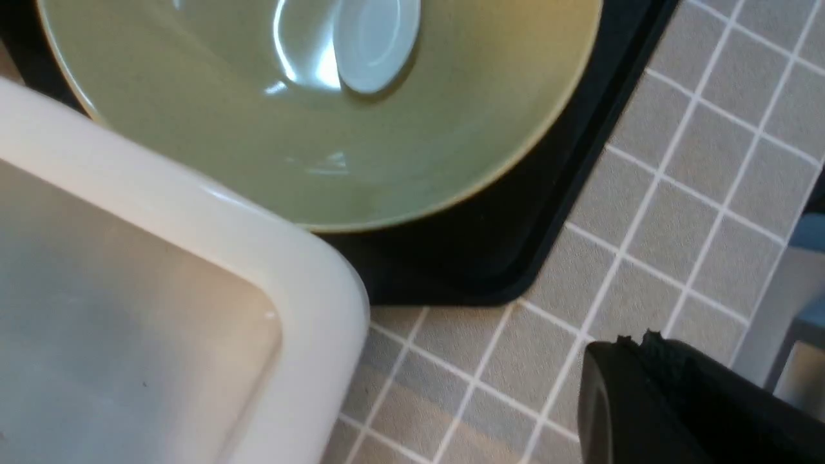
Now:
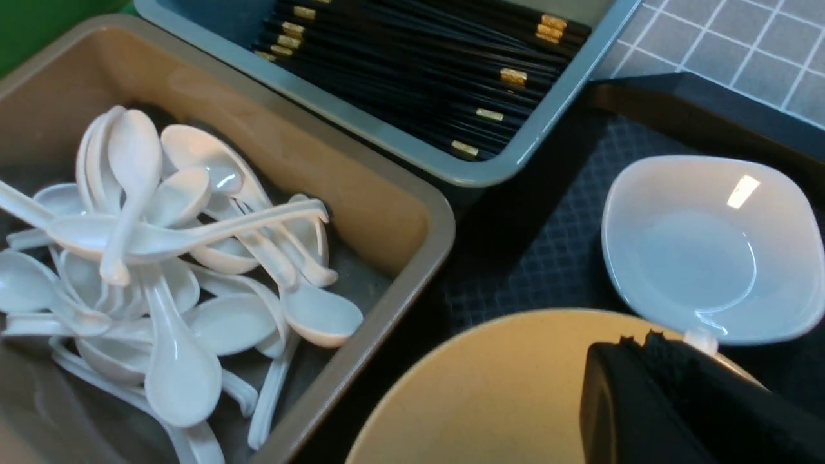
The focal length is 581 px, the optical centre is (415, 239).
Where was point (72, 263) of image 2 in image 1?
out of view
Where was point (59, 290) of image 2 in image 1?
out of view
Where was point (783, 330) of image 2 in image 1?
out of view
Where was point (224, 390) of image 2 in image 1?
out of view
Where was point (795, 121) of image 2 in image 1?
out of view
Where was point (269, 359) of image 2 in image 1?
out of view
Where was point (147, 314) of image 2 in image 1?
out of view
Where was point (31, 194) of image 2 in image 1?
out of view
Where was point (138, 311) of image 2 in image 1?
out of view
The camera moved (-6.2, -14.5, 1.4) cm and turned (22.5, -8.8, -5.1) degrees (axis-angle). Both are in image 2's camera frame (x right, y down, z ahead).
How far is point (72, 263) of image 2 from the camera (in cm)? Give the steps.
Same point in image 1: out of view, so can't triangulate
Depth ≈ 35.9 cm
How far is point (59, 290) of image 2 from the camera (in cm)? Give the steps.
Same point in image 1: out of view, so can't triangulate
Depth ≈ 36.0 cm
